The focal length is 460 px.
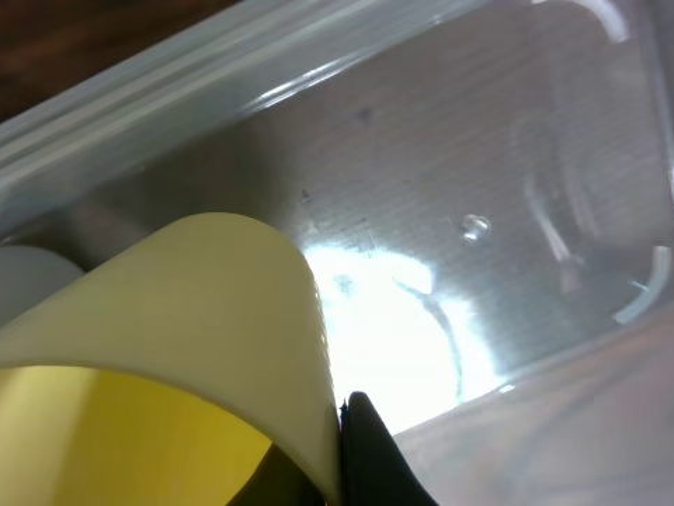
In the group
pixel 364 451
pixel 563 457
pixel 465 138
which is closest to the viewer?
pixel 364 451

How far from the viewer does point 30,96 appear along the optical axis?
5.92 inches

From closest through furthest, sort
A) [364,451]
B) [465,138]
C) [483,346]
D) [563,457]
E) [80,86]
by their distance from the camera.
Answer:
1. [364,451]
2. [80,86]
3. [465,138]
4. [483,346]
5. [563,457]

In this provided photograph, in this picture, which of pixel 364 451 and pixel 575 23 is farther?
pixel 575 23

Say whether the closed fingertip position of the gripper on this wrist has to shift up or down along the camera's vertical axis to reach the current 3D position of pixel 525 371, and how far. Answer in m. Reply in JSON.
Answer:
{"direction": "down", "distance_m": 0.021}

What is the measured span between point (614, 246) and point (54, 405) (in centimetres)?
20.8

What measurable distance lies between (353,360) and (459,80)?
0.120 m

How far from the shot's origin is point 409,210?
17.9 cm

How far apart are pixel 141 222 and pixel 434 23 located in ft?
0.416

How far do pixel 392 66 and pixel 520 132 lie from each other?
56mm

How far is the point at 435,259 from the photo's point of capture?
0.187 meters

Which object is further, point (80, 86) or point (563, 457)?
point (563, 457)

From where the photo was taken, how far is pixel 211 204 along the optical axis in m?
0.169

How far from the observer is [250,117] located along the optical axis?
0.529 feet

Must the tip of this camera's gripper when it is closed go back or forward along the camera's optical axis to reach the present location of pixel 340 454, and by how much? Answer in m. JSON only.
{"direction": "back", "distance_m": 0.020}

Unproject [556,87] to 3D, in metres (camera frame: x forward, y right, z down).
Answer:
(0.171, 0.082, -0.061)

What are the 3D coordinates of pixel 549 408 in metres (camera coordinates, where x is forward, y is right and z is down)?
(0.222, 0.103, 0.075)

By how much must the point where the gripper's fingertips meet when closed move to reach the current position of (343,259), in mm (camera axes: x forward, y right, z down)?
(88, 5, -32)

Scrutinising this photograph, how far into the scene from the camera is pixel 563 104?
6.81 inches

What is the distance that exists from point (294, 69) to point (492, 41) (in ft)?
0.233

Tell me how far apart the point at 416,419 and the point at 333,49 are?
6.45 inches

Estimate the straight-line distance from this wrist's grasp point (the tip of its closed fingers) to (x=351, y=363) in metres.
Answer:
0.106

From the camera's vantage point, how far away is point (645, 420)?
0.764 ft

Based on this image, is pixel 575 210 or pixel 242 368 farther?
pixel 575 210

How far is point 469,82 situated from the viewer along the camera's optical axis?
0.166m

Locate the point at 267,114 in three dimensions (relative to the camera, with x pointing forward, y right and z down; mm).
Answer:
(162, -25, -49)

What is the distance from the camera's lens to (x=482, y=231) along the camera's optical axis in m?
0.186
